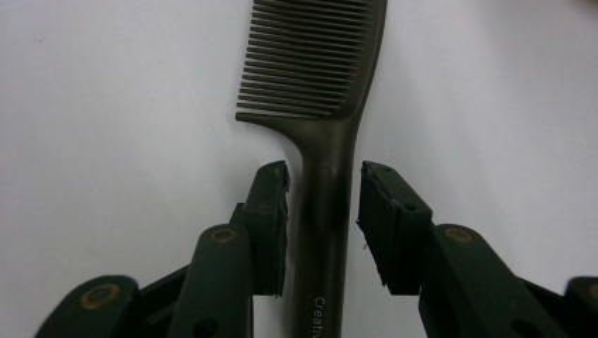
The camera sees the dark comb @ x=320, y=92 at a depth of 100 mm.
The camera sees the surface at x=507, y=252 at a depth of 136 mm.
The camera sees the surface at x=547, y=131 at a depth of 139 mm.
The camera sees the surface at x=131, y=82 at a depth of 112 mm.
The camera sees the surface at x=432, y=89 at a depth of 130 mm.
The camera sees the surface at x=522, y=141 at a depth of 137 mm.
